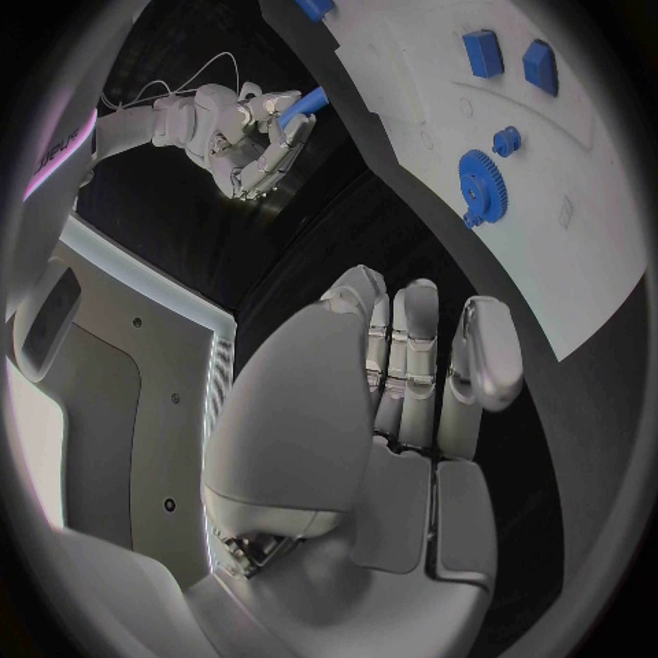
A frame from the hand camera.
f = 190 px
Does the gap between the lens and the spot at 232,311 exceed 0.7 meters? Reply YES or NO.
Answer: YES
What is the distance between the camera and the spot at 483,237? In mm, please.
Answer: 162 millimeters
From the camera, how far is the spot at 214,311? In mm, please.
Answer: 1388 millimeters
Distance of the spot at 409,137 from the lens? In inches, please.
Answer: 7.5 inches
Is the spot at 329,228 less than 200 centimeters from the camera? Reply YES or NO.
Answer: YES
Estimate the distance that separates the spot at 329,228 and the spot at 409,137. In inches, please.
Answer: 34.2 inches
